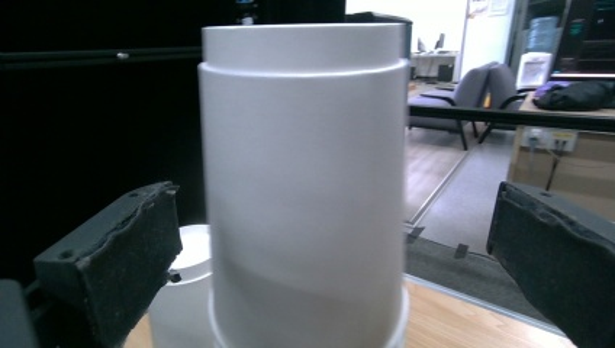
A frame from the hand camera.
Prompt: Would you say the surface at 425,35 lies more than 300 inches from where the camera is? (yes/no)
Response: No.

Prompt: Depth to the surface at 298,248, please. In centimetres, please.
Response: About 9.7 centimetres.

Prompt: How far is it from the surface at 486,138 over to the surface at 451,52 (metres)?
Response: About 1.529 metres.

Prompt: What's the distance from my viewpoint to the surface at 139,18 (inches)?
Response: About 37.8 inches.

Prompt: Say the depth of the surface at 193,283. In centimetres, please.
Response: About 19.9 centimetres.

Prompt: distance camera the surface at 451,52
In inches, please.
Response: About 169.3 inches.

